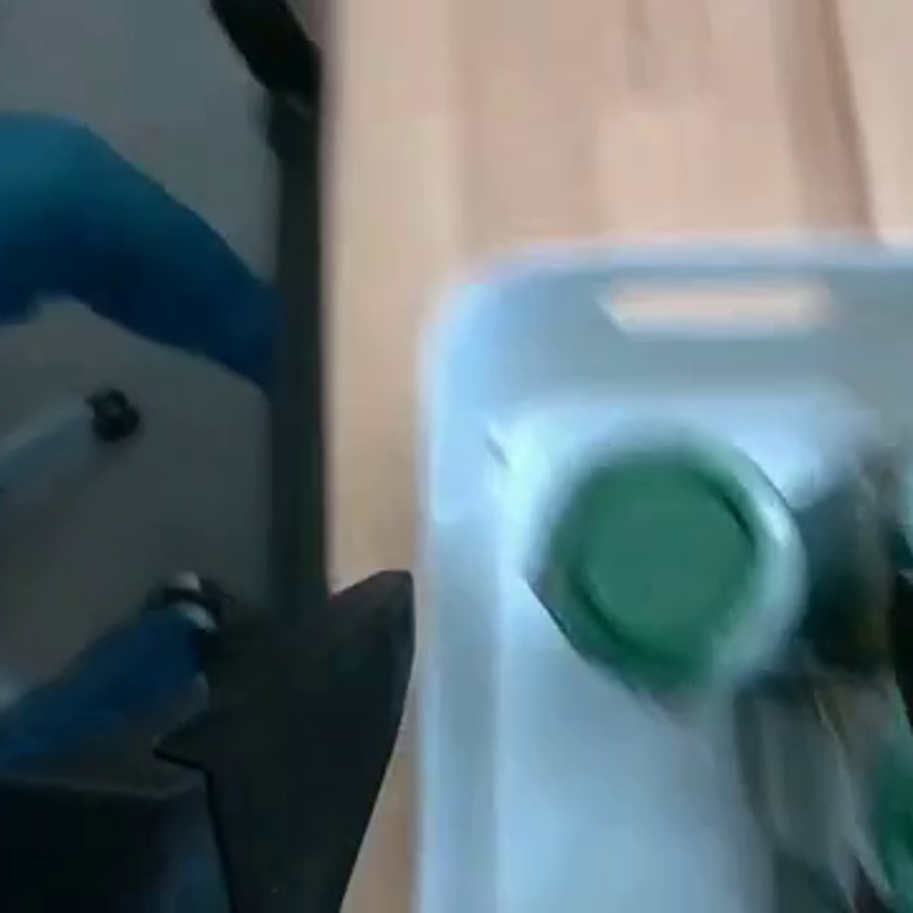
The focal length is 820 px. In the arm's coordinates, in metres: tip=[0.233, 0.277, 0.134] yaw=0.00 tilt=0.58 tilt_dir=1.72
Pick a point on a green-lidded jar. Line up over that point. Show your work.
Green-lidded jar: at (668, 569)
Going straight down, the gripper lands at: (654, 607)
Gap right in the image ≈ 0.002 m
Gap up in the image ≈ 0.006 m
Image right, in the arm's axes = (cos(yaw), sin(yaw)) = (cos(0.00), sin(0.00)) = (1.000, 0.000)
Image up, in the arm's axes = (-sin(yaw), cos(yaw)) = (0.000, 1.000)
Move = gap right × image right + gap up × image up = 0.002 × (1.000, 0.000) + 0.006 × (0.000, 1.000) = (0.002, 0.006) m
Goal = tip + move = (0.233, 0.277) + (0.002, 0.006) = (0.235, 0.283) m
Length of the move = √(0.002² + 0.006²) = 0.006 m
Lined up before the move (within 0.02 m)? 0.006 < 0.02, so yes
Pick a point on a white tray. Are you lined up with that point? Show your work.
White tray: at (584, 820)
Going straight down, the gripper lands at: (654, 607)
Gap right in the image ≈ -0.021 m
Gap up in the image ≈ -0.057 m
Image right, in the arm's axes = (cos(yaw), sin(yaw)) = (cos(0.00), sin(0.00)) = (1.000, 0.000)
Image up, in the arm's axes = (-sin(yaw), cos(yaw)) = (0.000, 1.000)
Move = gap right × image right + gap up × image up = -0.021 × (1.000, 0.000) + (-0.057) × (0.000, 1.000) = (-0.021, -0.057) m
Goal = tip + move = (0.233, 0.277) + (-0.021, -0.057) = (0.212, 0.220) m
Length of the move = √((-0.021)² + (-0.057)²) = 0.061 m
Lined up (within 0.02 m)? 0.061 ≥ 0.02, so no
